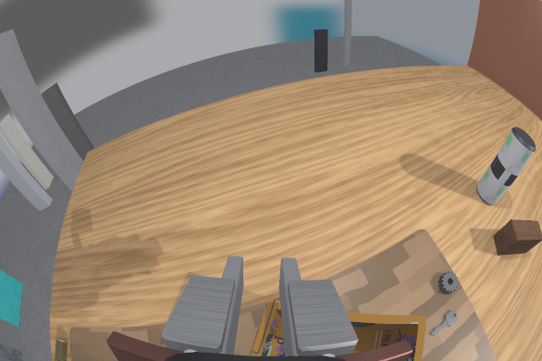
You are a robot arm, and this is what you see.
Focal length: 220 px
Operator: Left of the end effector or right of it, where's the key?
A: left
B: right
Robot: B
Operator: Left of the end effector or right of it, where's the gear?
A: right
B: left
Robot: A
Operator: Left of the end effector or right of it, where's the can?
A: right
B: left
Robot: A
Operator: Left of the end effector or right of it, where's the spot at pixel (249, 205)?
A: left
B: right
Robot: A
